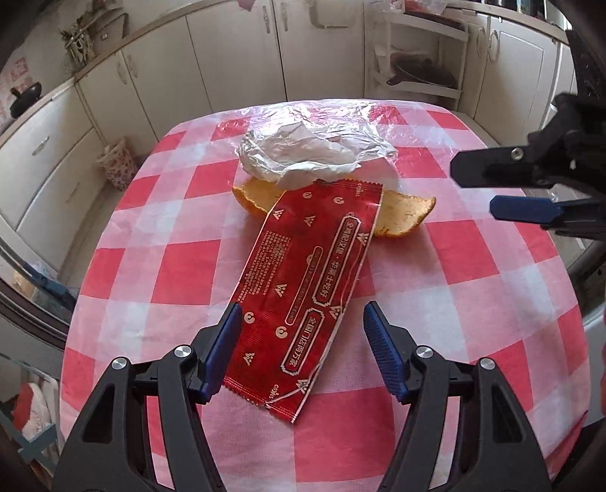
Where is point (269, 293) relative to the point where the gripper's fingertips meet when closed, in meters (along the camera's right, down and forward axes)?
(-0.018, -0.006, 0.005)

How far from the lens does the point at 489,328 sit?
0.11 m

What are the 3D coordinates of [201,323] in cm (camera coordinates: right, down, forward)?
(-6.6, 5.1, 13.9)

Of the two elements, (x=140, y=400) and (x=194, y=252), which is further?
(x=194, y=252)

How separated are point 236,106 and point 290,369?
1.15 m

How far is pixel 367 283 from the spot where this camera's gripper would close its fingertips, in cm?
4.7

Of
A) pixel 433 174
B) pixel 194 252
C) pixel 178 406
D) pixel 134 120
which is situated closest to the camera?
pixel 178 406

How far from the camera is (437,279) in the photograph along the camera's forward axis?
142 mm

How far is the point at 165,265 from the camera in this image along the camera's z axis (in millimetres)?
169

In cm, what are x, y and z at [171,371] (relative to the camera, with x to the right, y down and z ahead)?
(-4.4, 4.3, 6.2)

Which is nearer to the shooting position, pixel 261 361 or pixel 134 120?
pixel 261 361

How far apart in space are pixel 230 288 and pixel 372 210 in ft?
0.35

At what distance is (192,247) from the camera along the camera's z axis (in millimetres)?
177

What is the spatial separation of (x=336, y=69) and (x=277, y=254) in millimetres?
1032

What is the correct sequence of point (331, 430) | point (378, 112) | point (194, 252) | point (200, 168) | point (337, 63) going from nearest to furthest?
1. point (331, 430)
2. point (194, 252)
3. point (200, 168)
4. point (378, 112)
5. point (337, 63)

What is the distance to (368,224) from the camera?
5.25 inches

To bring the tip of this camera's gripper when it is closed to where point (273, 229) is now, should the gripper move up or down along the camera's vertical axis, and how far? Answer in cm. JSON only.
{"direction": "up", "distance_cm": 4.5}

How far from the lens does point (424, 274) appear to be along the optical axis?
5.72 inches

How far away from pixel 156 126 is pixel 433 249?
4.385 feet

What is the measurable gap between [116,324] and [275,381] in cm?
14.0

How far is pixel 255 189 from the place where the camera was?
0.565ft

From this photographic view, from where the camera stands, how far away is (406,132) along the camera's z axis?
0.826 ft

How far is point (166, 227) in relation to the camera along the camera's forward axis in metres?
0.19

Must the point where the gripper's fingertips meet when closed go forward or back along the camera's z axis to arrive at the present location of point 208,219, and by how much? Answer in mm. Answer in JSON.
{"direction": "forward", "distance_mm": 63}

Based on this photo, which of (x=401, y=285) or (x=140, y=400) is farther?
(x=401, y=285)

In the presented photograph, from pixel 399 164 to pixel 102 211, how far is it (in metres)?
1.39

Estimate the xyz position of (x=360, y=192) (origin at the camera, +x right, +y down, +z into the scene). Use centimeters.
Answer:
(3.8, -3.4, 14.3)
